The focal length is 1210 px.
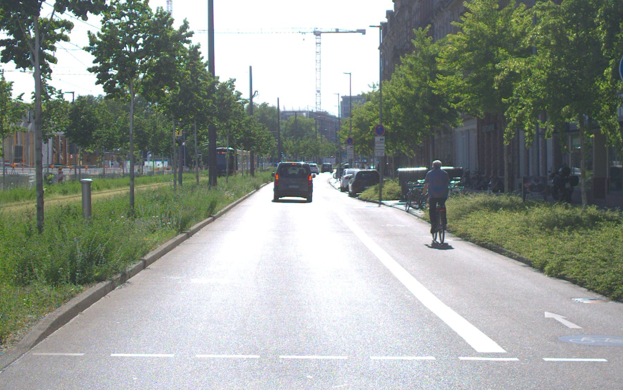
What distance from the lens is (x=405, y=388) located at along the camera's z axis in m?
8.67

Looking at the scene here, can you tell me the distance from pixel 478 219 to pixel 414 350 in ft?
61.7

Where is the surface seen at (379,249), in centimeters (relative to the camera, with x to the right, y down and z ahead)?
(132, 104, 2363)

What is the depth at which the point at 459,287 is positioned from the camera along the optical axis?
16257 mm

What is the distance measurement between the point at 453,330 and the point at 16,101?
4789cm

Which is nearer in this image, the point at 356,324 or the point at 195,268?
the point at 356,324

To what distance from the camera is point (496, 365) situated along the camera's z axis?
9.77m

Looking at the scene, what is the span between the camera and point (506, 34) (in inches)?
1449

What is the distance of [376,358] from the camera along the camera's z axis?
9.97 m

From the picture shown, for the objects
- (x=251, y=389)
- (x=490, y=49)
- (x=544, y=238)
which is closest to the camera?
(x=251, y=389)

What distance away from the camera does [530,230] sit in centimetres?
2365

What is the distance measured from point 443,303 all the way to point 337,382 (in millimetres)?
5616

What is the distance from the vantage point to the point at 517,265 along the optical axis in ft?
66.8

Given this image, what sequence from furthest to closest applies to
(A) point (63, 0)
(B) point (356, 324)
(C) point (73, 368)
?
(A) point (63, 0) → (B) point (356, 324) → (C) point (73, 368)

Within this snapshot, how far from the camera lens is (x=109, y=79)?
2682cm

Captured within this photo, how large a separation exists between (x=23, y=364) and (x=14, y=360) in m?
0.09

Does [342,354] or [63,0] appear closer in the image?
[342,354]

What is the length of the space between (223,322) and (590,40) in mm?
16349

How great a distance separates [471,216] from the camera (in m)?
31.2

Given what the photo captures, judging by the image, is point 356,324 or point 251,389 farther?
point 356,324

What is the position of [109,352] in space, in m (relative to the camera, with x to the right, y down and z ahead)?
(-1.66, 1.29, 10.00)

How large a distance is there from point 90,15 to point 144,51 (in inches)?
408

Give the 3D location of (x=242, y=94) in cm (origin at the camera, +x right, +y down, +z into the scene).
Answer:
(-324, -465, 5651)
